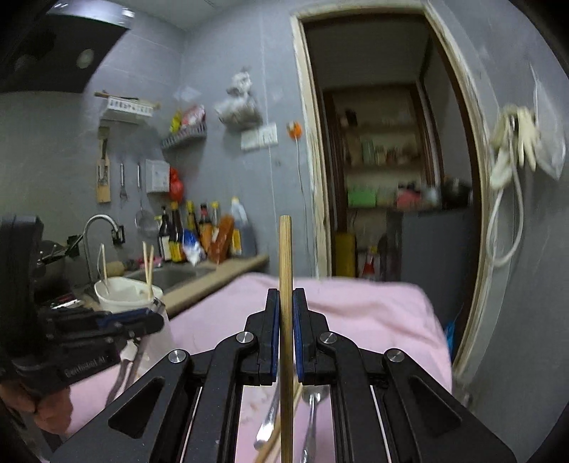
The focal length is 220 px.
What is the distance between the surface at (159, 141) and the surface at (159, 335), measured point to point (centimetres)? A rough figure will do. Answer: about 110 cm
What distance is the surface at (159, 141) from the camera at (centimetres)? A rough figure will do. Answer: about 96 cm
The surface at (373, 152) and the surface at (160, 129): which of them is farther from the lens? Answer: the surface at (373, 152)
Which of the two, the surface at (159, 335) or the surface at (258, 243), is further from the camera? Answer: the surface at (258, 243)
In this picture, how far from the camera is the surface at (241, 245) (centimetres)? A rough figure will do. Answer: about 87 cm
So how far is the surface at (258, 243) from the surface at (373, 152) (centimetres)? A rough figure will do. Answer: about 157 cm
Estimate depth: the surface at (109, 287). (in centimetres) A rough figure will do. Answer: about 29 cm
